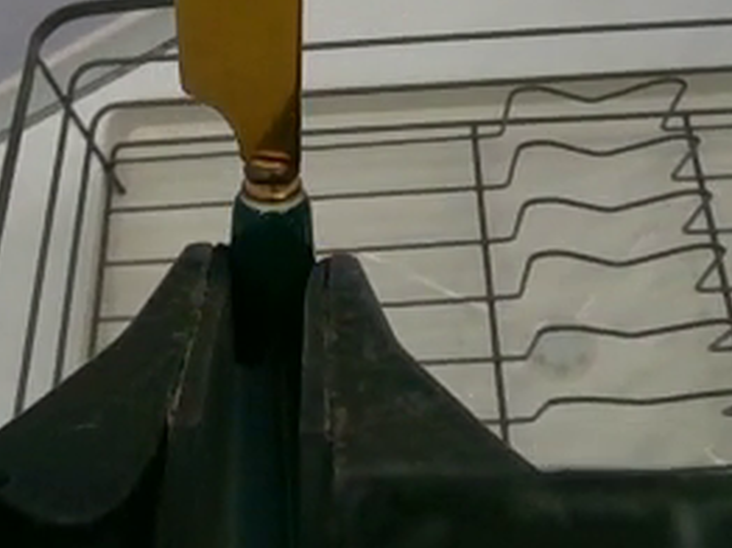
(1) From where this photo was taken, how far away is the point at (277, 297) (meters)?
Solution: about 0.139m
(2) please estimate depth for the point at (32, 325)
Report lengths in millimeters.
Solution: about 508mm
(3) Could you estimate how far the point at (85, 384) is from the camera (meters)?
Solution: about 0.096m
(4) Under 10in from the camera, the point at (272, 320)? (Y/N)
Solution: Y
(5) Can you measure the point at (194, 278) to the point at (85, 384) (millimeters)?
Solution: about 33mm
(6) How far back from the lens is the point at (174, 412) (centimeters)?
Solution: about 8.9cm
